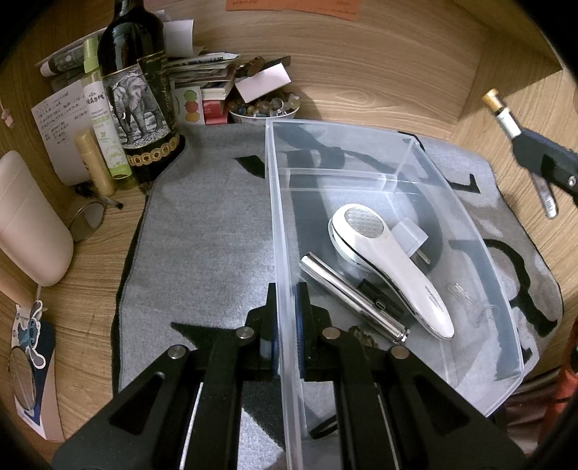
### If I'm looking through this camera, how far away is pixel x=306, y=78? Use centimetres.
31.1 centimeters

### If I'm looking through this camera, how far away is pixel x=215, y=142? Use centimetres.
25.7 centimeters

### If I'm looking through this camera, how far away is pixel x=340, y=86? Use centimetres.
32.8 centimeters

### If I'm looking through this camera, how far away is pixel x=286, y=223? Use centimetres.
20.8 centimeters

